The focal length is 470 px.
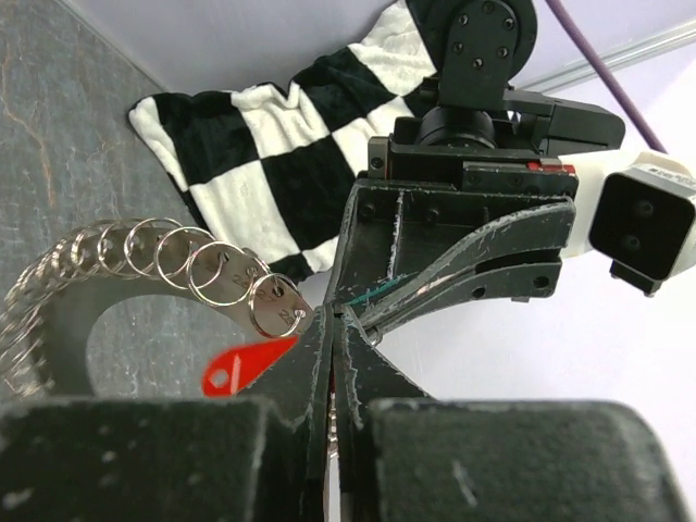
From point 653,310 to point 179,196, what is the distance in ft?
2.547

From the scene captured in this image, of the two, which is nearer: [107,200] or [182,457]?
[182,457]

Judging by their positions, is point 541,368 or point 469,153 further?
point 541,368

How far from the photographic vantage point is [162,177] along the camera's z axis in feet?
2.276

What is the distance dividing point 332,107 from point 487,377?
521 millimetres

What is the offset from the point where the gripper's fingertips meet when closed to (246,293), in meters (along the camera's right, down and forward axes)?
(-0.030, -0.006, 0.012)

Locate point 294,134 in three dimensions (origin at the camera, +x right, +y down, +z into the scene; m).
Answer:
(-0.083, -0.194, 0.720)

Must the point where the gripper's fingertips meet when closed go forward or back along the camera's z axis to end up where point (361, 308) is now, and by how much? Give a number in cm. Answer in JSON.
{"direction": "forward", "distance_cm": 2.9}

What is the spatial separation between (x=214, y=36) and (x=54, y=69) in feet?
0.920

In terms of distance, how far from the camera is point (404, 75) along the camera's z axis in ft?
2.418

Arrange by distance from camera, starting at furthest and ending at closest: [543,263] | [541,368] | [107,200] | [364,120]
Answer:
1. [541,368]
2. [364,120]
3. [107,200]
4. [543,263]

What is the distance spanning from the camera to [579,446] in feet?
0.106

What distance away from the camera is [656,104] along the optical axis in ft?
2.820

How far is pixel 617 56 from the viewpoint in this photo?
0.889m

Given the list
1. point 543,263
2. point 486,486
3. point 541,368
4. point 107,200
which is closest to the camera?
point 486,486

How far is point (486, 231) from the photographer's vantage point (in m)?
0.197

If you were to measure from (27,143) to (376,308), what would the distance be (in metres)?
0.500

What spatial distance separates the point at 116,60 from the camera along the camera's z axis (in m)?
0.670

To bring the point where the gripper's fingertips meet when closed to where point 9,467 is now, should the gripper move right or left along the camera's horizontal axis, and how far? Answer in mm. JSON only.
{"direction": "left", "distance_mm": 18}

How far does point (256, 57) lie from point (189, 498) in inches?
34.51

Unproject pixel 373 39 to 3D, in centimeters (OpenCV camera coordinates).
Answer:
(4.2, -36.2, 76.9)

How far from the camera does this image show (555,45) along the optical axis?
0.866m

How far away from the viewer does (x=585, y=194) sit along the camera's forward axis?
0.219m

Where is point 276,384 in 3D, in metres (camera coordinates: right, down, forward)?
(-0.013, 0.022, 0.085)

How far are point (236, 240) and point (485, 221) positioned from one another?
58.2 centimetres

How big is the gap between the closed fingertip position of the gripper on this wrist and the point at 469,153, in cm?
11.5

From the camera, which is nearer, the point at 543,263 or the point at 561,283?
the point at 543,263
